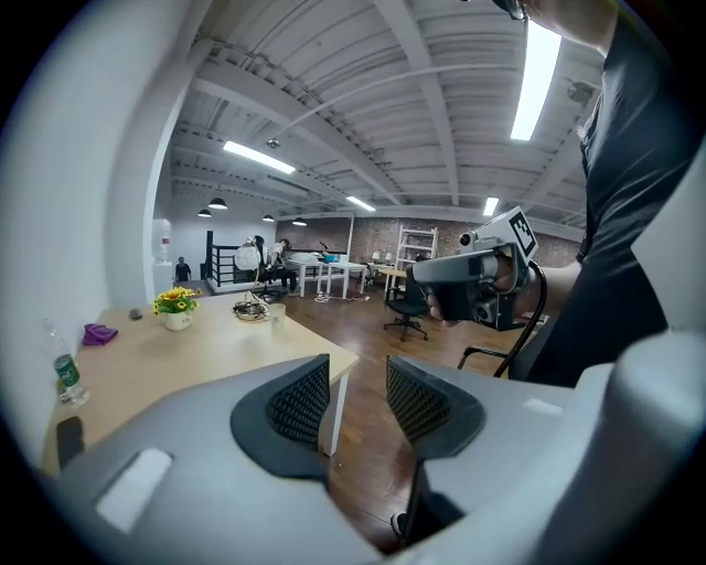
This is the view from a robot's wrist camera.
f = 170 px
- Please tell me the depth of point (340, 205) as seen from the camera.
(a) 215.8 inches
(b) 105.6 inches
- (a)
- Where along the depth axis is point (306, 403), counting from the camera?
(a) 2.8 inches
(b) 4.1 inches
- (a)
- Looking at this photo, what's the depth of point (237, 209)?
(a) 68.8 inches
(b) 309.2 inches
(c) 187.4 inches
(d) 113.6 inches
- (c)
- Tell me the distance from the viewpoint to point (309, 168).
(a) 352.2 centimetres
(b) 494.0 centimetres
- (a)
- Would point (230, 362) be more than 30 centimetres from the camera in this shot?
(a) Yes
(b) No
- (a)
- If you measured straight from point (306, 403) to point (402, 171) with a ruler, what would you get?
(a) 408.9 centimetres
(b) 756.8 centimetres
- (a)
